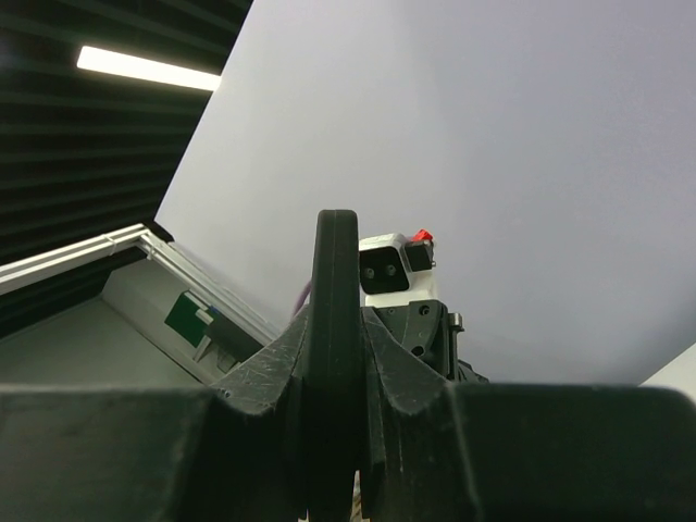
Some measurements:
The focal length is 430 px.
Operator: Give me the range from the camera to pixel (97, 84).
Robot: Roughly 226 cm
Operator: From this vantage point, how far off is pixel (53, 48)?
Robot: Roughly 194 cm
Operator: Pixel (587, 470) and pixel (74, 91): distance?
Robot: Roughly 272 cm
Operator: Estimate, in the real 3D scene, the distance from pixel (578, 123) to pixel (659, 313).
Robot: Roughly 34 cm
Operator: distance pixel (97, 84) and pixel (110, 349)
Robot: Roughly 169 cm
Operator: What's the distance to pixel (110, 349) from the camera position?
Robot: Roughly 289 cm
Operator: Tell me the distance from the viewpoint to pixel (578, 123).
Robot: Roughly 66 cm
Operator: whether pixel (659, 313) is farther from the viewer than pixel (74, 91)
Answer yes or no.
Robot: No
